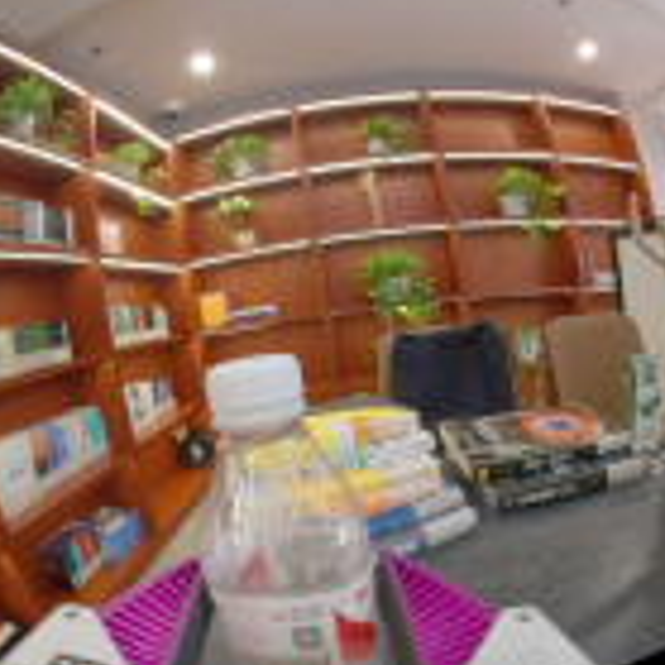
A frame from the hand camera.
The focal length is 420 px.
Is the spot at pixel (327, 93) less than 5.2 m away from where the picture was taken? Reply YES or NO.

YES

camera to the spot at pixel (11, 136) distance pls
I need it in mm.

1056

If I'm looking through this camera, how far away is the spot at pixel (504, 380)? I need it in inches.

39.2

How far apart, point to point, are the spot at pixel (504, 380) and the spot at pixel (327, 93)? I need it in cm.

214.3

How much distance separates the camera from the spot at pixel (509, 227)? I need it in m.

2.333

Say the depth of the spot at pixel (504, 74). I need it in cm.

213.9

